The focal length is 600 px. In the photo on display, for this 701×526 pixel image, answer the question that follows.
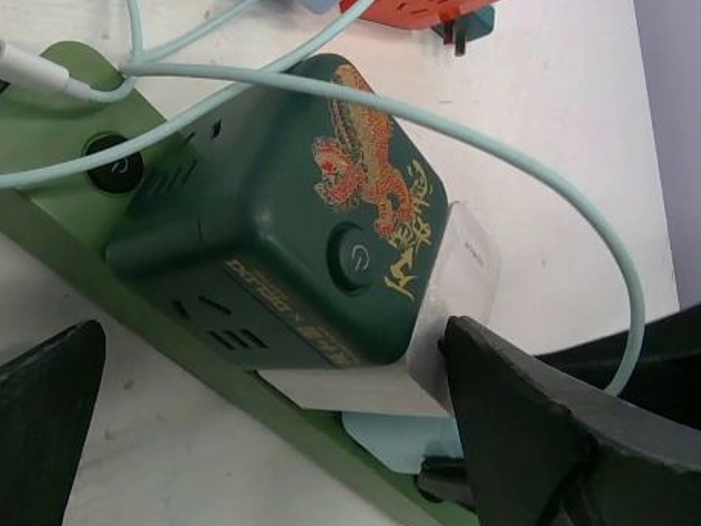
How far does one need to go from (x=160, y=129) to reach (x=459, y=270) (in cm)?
8.4

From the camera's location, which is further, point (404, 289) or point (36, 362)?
point (404, 289)

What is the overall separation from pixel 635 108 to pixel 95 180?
0.572m

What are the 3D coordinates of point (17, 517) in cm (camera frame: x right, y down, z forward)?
(-5.7, 4.4, 10.0)

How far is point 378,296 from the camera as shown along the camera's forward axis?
131 mm

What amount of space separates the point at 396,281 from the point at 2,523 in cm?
8.8

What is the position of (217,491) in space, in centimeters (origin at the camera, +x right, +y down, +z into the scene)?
(-4.6, 7.9, 20.7)

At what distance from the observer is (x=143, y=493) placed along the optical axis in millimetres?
186

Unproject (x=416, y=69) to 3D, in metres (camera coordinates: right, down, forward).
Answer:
(0.034, -0.101, 0.311)

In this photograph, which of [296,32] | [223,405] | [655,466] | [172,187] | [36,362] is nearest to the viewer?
[655,466]

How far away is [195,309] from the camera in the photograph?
5.33 inches

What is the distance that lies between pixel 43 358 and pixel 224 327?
40 mm

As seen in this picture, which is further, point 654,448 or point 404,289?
point 404,289

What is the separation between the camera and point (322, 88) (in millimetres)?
118

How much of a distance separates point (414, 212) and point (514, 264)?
0.823 ft

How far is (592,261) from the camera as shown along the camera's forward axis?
479 mm

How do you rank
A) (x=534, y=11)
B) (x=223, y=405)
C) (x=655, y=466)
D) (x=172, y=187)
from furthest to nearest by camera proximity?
(x=534, y=11)
(x=223, y=405)
(x=172, y=187)
(x=655, y=466)

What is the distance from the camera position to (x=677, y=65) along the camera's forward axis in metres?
0.646

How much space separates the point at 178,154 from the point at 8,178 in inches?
1.57

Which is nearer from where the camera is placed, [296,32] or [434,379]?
[434,379]

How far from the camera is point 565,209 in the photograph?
0.444 metres

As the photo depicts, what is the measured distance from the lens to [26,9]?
0.163m

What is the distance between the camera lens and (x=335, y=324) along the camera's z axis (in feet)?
0.404
